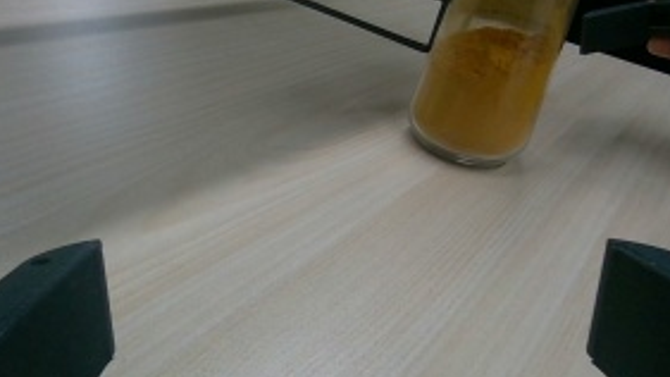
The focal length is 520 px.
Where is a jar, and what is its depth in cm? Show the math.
Location: (499, 39)
Opposite edges: (447, 15), (555, 57)
Size in the image = √((555 − 447)² + (57 − 15)²) = 116 px
True size ≈ 7.0 cm
Distance = focal length × true size / size in the image = 520 × 7.0 / 116 = 31.4 cm
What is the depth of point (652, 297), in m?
0.079
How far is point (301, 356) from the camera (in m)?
0.189
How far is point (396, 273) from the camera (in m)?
0.239
